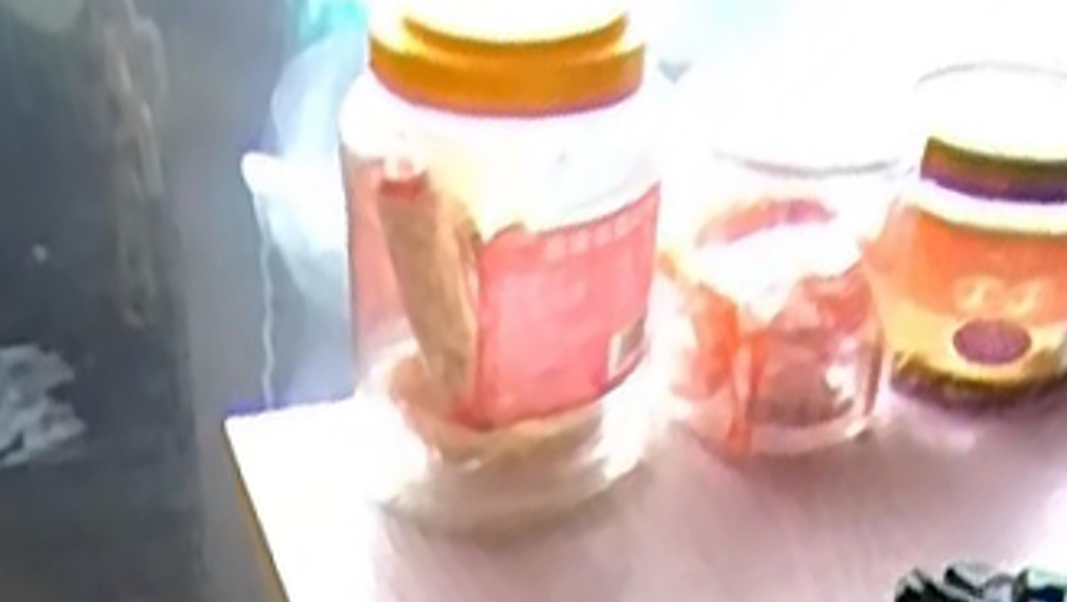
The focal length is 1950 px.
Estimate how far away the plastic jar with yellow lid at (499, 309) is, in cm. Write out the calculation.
Edges: (506, 41), (506, 529)
Actual size ≈ 15.2 cm
Size in the image = 529 − 41 = 488 px
Distance = focal length × actual size / size in the image = 1950 × 15.2 / 488 = 60.7 cm
